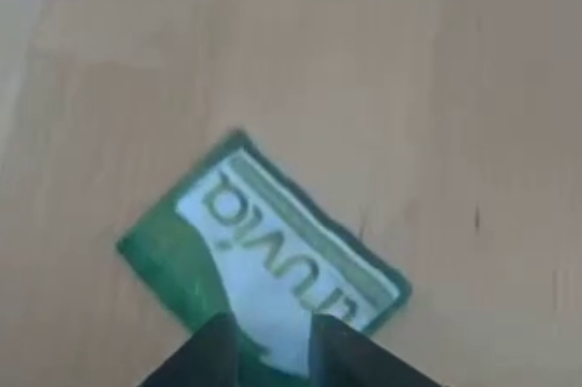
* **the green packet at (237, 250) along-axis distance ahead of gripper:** 0.019 m
